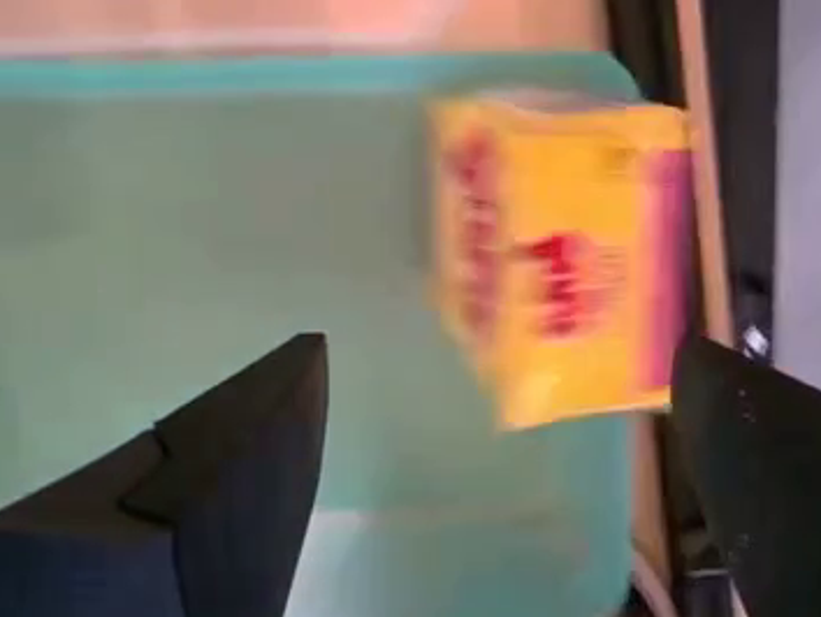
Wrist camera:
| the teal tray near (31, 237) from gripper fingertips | 22.4 centimetres. |
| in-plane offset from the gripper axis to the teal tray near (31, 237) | Left by 15.6 centimetres, down by 3.7 centimetres. |
